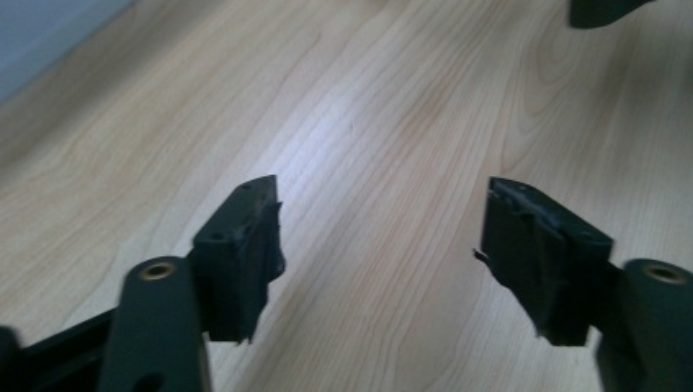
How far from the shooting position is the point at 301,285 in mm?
151

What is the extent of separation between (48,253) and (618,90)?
31.8 centimetres

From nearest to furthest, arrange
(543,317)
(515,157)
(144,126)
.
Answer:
(543,317) < (144,126) < (515,157)

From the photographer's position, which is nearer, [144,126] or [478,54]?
[144,126]

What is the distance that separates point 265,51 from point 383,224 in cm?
11.6

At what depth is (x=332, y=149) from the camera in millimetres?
179

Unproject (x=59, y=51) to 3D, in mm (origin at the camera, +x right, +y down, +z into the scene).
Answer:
(-142, -72, 174)

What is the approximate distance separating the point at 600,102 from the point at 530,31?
6.4cm

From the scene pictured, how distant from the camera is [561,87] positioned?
21.8 cm

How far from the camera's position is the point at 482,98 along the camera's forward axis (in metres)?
0.205

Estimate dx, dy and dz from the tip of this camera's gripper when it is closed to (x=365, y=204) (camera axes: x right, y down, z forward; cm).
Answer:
(-0.1, 0.2, 5.8)

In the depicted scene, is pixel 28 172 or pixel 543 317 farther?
pixel 28 172

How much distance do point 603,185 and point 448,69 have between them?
0.108 metres

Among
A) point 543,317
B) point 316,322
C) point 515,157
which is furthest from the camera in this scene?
point 515,157

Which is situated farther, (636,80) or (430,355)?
(636,80)

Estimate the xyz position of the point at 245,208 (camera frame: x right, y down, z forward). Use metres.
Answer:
(-0.023, 0.003, 0.082)

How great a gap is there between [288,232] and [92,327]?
10.0cm

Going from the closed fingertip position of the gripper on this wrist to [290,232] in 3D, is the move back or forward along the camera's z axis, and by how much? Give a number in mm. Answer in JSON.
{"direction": "forward", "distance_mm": 48}

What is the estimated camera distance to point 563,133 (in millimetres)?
204

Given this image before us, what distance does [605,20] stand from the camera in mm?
124

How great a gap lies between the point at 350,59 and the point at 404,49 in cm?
3.5

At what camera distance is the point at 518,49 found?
0.225 metres

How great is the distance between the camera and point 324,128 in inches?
7.19

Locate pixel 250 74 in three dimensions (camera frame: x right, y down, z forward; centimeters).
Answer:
(-5.1, -6.5, 18.9)

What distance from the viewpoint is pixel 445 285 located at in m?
0.160

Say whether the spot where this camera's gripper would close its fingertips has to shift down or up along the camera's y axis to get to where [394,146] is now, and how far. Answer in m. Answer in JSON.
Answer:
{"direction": "up", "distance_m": 0.028}

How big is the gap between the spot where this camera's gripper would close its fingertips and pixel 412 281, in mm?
63
